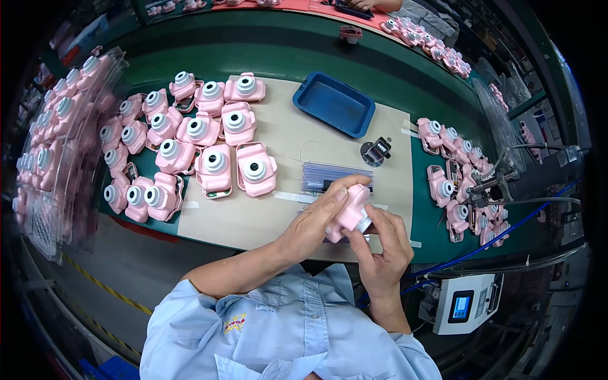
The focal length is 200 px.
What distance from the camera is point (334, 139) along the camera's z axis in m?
0.364

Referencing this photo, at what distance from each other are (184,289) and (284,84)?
42.9 cm

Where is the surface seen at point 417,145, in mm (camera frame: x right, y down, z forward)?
(284, -127, 397)

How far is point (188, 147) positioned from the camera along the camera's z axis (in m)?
0.290

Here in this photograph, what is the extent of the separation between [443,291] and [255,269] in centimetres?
60.5

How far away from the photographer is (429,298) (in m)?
0.570

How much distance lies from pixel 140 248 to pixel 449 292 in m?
1.488

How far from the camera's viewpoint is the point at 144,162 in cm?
29.5

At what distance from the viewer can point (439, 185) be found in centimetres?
35.2

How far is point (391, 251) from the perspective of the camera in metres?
0.196

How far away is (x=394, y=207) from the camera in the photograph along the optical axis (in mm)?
355

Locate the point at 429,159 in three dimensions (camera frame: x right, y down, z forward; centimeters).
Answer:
(31.4, -9.3, 39.1)

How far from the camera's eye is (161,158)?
0.278 metres

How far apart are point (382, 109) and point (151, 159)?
511mm

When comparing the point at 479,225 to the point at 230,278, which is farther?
the point at 479,225

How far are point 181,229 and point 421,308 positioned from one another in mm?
843

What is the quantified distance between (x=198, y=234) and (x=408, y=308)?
30.41 inches

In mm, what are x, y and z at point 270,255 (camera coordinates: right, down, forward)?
(-35, 69, 224)

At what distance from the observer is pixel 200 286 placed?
248 millimetres
